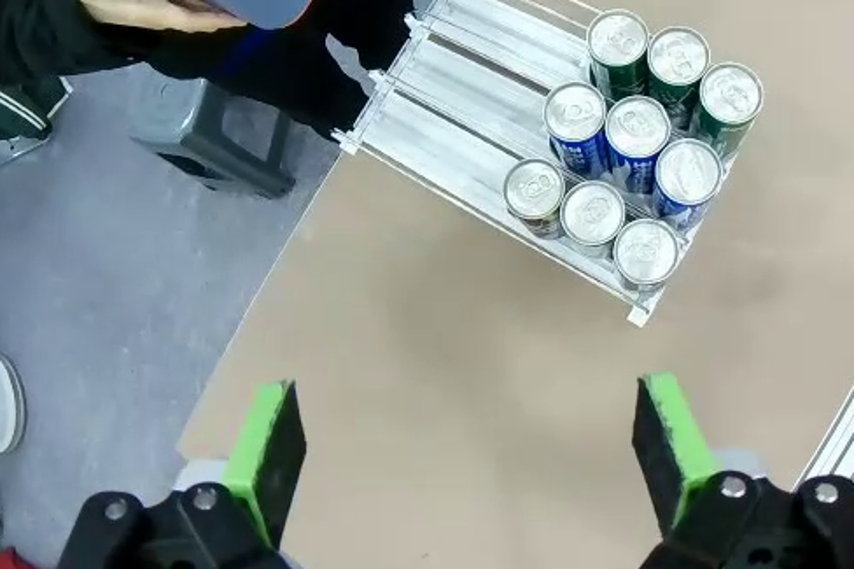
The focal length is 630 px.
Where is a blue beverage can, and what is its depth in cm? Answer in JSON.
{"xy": [574, 105], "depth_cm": 49.9}
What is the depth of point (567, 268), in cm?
61.4
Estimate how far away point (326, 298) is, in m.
0.67
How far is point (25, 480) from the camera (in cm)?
176.5
